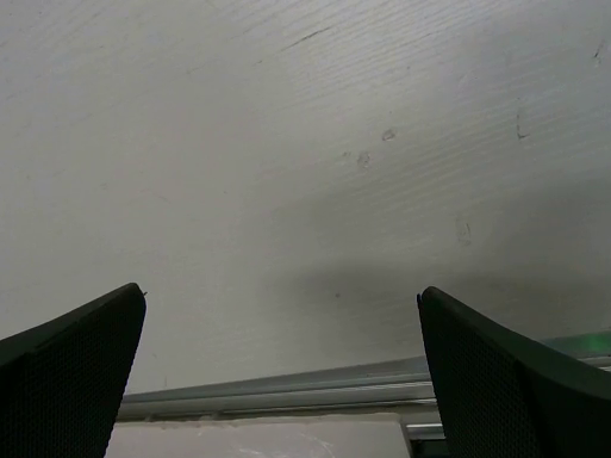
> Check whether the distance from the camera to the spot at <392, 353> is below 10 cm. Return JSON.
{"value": false}
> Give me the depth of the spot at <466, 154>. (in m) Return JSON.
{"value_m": 0.187}
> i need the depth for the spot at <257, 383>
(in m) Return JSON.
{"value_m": 0.267}
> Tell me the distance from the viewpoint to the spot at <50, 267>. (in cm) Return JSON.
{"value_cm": 29.2}
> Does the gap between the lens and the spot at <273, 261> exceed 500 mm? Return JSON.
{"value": false}
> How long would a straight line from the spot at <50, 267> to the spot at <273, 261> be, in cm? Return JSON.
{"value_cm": 15.7}
